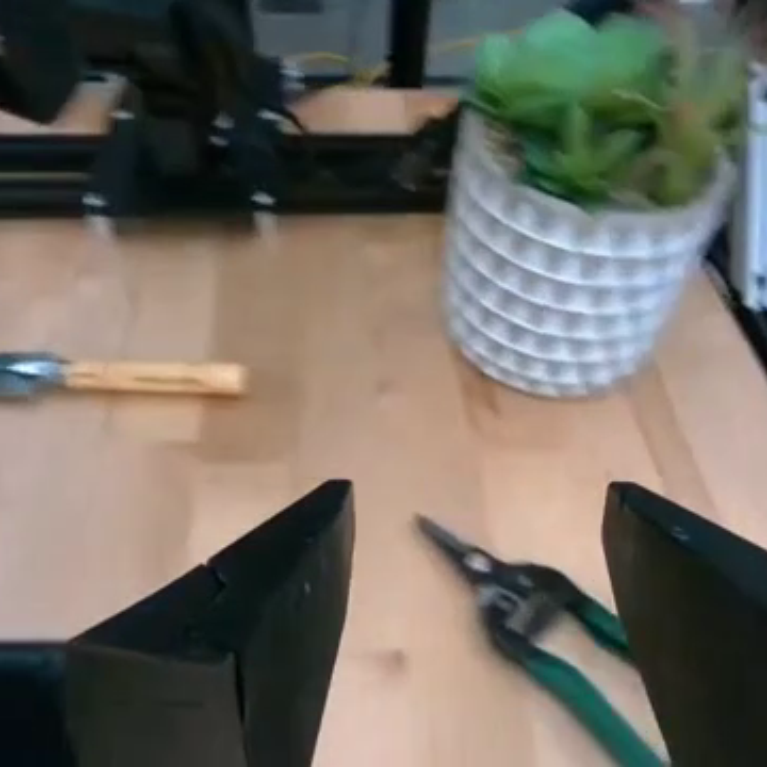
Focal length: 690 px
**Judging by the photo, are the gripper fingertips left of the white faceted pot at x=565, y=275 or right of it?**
Left

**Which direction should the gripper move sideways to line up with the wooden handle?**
Left

